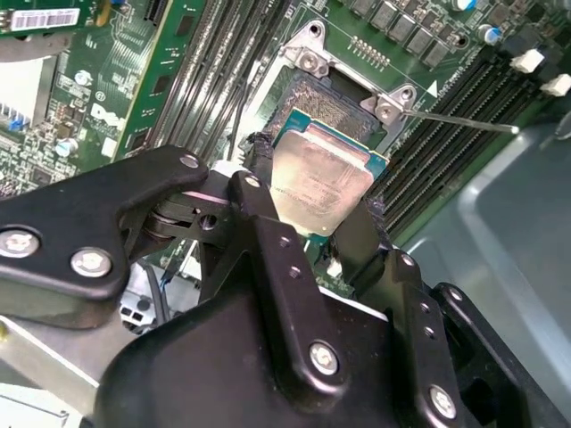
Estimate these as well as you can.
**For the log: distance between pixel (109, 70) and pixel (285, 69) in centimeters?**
9.3 cm

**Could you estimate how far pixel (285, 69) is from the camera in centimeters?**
It's about 17.6 cm away.

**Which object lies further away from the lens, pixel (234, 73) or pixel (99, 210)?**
Probably pixel (234, 73).

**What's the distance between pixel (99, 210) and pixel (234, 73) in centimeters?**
Around 12.8 cm.

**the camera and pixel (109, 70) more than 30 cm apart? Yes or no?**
no

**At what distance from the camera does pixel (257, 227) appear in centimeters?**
Looks like 8.6 cm.

